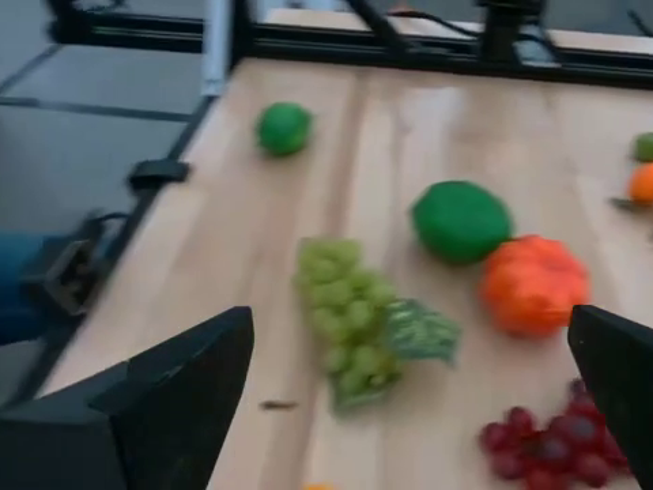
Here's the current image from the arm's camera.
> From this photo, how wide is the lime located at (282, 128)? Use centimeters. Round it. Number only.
5
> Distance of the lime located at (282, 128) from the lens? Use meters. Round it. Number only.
0.44
